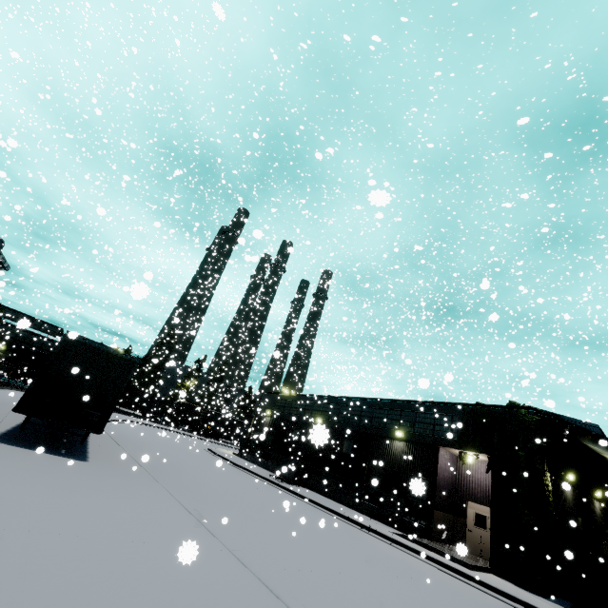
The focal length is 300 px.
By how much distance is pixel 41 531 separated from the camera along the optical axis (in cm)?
492

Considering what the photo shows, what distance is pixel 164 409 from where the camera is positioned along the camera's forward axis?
65281mm

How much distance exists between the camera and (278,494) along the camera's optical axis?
1934 centimetres

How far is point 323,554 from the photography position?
9730 mm

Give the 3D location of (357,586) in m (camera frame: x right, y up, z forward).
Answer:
(1.38, -7.38, 7.88)

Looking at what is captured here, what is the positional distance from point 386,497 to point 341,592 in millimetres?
14850

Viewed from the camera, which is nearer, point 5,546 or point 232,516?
point 5,546

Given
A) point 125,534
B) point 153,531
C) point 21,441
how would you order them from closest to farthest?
1. point 125,534
2. point 153,531
3. point 21,441

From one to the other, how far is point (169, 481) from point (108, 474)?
12.4 ft

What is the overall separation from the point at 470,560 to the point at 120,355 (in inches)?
721

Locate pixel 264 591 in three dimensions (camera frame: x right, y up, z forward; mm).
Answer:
(-690, -5103, 5363)

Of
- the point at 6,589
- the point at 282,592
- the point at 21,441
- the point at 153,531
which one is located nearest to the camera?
the point at 6,589

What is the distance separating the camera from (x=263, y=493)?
17.8 metres

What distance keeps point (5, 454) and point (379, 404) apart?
21.6m

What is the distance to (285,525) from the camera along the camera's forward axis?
11.9 metres

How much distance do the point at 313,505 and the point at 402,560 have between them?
25.2 feet

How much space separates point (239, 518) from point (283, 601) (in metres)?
6.44

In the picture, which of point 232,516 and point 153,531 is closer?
point 153,531

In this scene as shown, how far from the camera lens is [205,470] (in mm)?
19395

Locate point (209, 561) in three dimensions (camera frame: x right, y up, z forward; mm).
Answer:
(-1811, -4984, 5838)

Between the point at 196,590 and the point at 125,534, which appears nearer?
the point at 196,590

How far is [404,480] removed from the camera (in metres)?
19.6

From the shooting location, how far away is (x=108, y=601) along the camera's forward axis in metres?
3.78
